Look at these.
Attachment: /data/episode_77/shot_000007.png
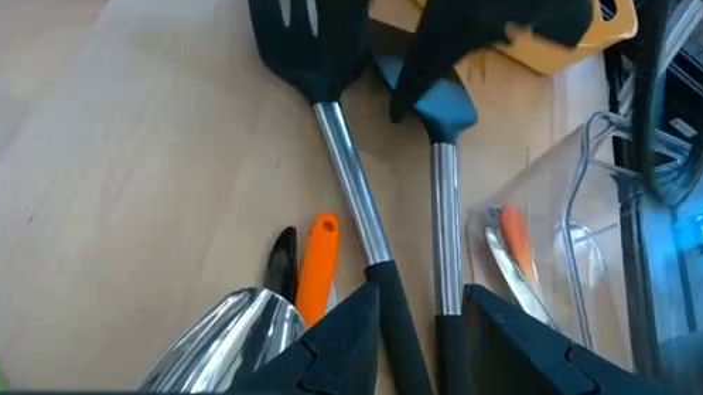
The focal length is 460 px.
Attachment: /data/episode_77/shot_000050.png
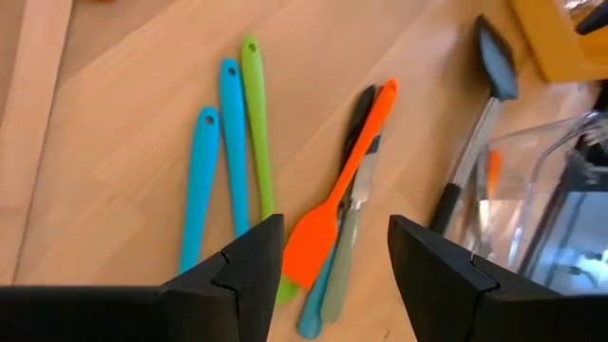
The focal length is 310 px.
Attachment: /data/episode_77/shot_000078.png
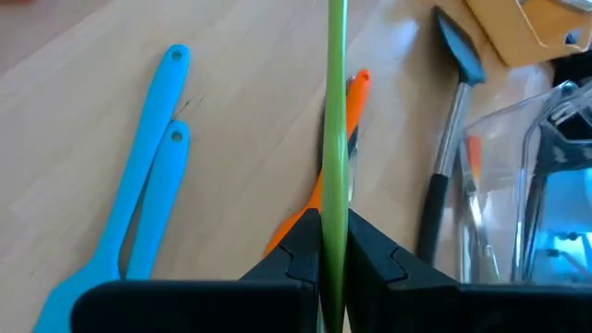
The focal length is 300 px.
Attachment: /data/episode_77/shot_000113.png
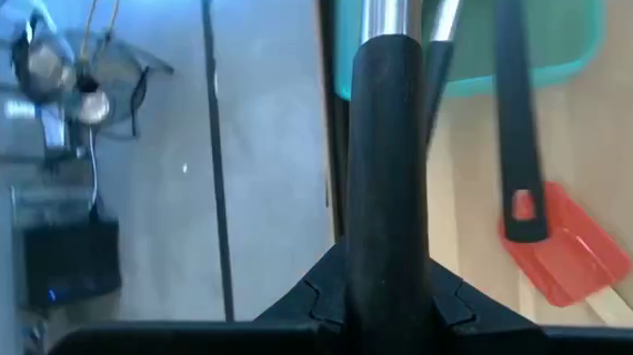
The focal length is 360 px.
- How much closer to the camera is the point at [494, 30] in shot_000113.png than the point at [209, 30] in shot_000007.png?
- 1.7in
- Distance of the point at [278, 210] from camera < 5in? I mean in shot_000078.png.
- No
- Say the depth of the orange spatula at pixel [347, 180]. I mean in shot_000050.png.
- 10.6in
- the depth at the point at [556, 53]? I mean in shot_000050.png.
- 15.7in
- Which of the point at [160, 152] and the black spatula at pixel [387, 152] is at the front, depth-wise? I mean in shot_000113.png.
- The black spatula at pixel [387, 152]
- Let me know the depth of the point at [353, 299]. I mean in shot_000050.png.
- 11.0in
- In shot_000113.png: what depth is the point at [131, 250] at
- 89.5in
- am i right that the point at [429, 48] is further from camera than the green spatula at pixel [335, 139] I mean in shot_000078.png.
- Yes
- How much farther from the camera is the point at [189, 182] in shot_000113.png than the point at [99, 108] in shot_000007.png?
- 67.0in
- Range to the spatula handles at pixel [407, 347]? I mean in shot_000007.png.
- 9.5in
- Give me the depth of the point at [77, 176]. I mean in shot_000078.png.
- 6.0in
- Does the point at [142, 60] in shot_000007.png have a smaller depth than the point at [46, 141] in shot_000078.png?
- No
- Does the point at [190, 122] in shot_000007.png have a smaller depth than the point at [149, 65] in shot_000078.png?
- No
